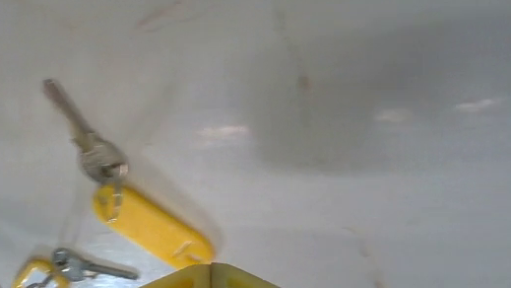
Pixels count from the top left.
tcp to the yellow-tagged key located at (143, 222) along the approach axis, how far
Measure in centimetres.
4.2cm.
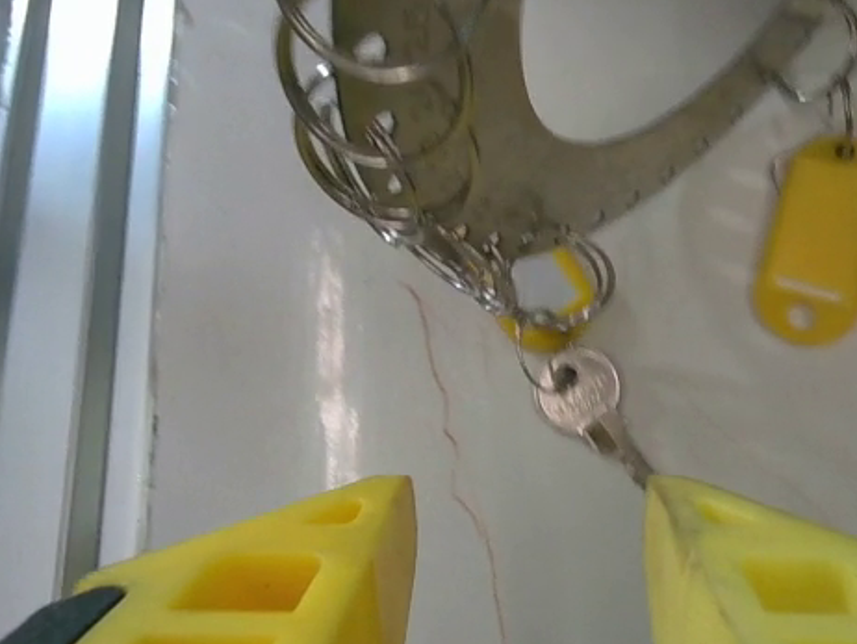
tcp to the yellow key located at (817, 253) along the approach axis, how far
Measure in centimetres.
6.9cm.
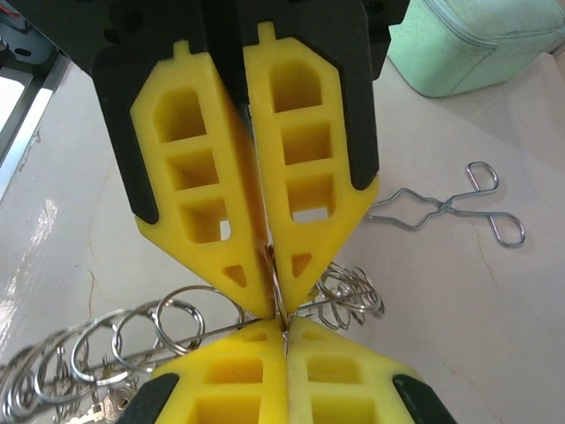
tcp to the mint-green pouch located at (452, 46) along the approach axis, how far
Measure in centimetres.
35.1cm.
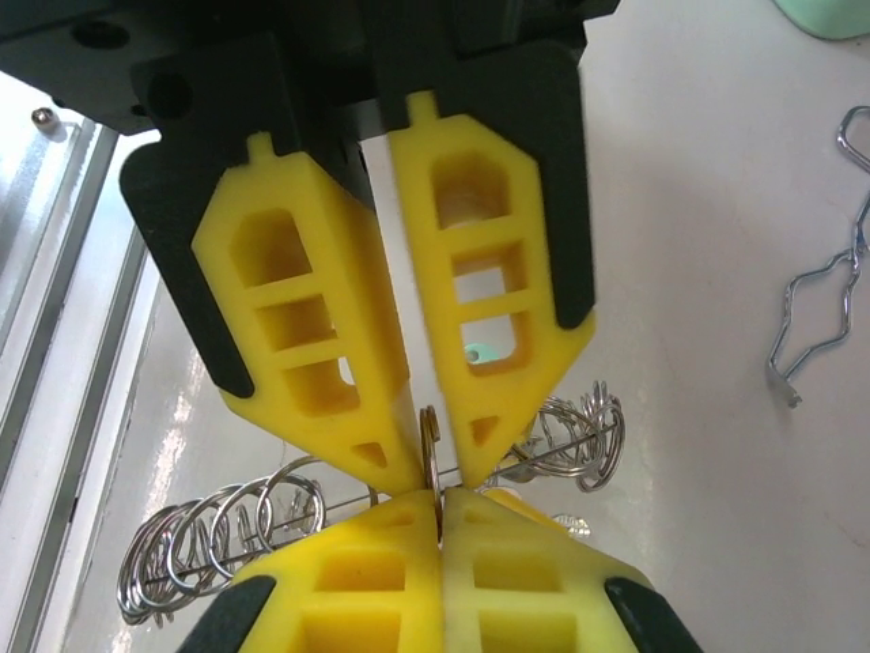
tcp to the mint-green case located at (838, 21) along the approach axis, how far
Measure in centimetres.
32.9cm.
